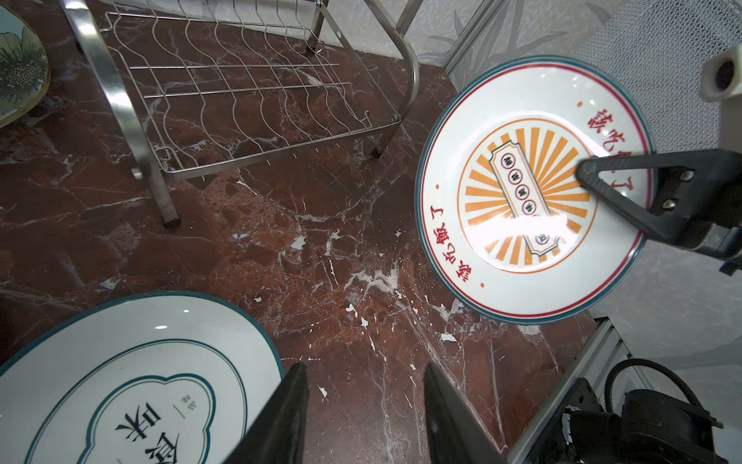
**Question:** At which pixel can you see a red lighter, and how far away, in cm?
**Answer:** There isn't a red lighter in this view.

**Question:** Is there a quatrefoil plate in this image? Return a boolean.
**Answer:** True

